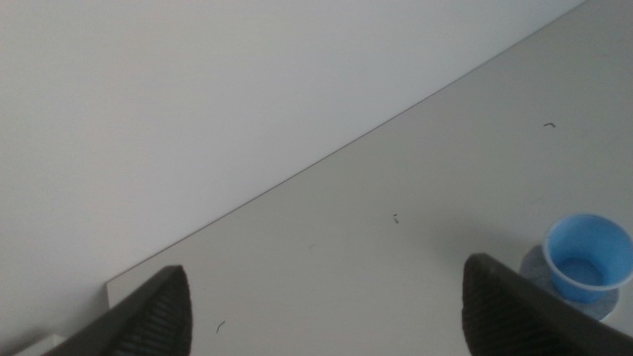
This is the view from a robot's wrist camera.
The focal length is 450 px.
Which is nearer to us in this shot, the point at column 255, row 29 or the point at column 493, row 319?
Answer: The point at column 493, row 319.
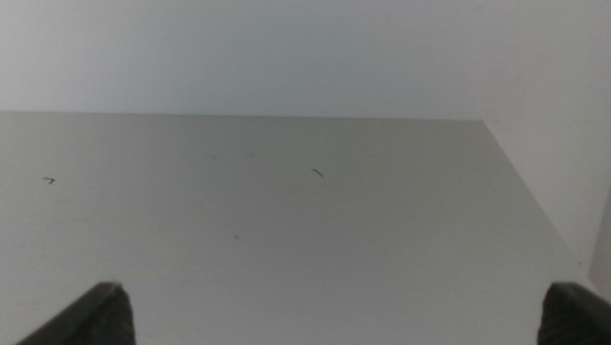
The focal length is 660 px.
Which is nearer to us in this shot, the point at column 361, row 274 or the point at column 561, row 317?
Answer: The point at column 561, row 317.
